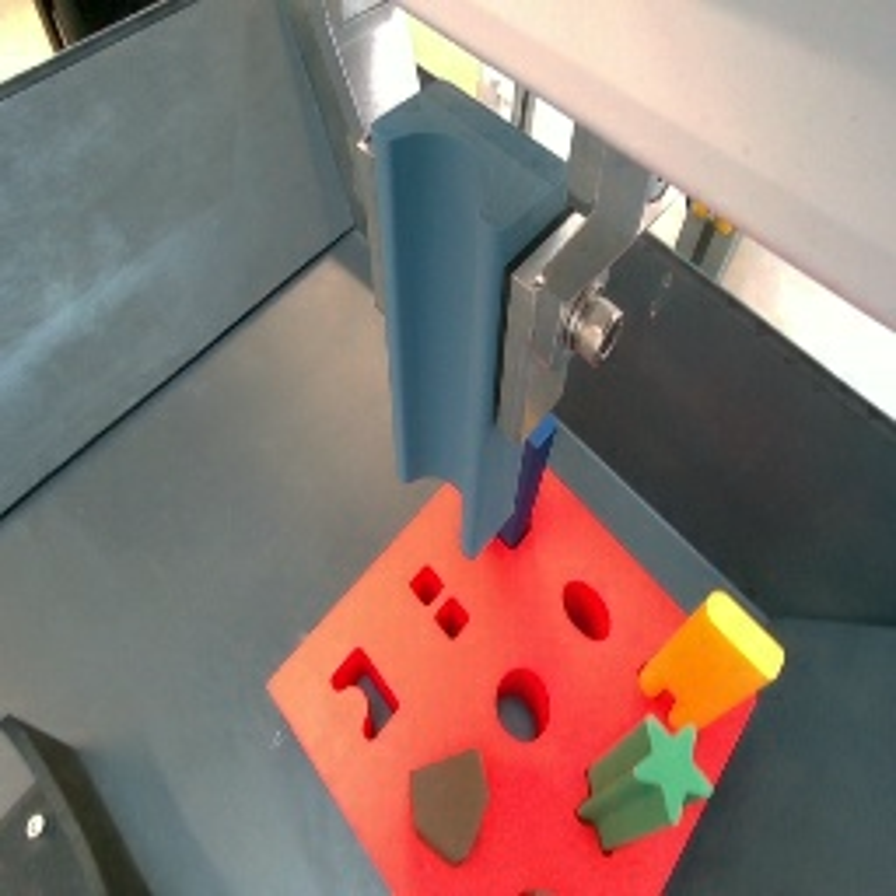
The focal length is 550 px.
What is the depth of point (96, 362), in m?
0.47
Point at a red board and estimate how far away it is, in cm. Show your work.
Location: (435, 631)
Edges: (283, 711), (635, 679)
Size in the image = √((635 − 283)² + (711 − 679)²) = 353 px
Actual size ≈ 22.9 cm
Depth = focal length × actual size / size in the image = 550 × 22.9 / 353 = 35.7 cm
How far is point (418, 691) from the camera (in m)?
0.35
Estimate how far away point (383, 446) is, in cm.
48.7
